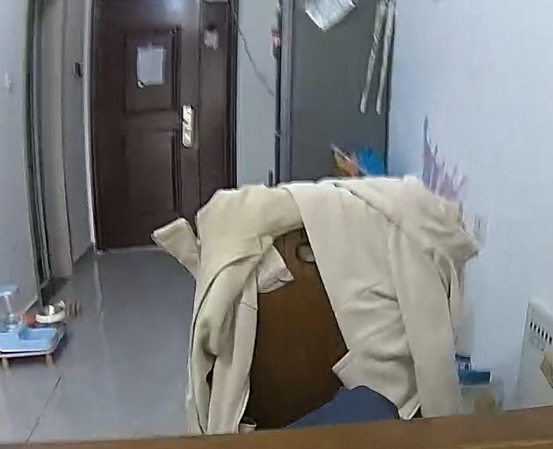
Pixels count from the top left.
Camera distance of the beige coat @ (336, 302) in feet? Leave out the unit.
3.6

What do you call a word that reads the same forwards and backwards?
A palindrome

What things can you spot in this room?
I can see a beige garment draped over a wooden chair, a dark brown door, a tall grey cabinet or fridge, a small blue tray-like item on the floor, and a wooden edge in front.

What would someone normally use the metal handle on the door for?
Opening and closing the door

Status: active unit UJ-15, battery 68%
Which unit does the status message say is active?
UJ-15

The dark door @ (159, 117) and the spot at pixel (87, 308): which of them is farther from the lens?
dark door @ (159, 117)

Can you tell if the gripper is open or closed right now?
No, the gripper can't be seen in this photo.

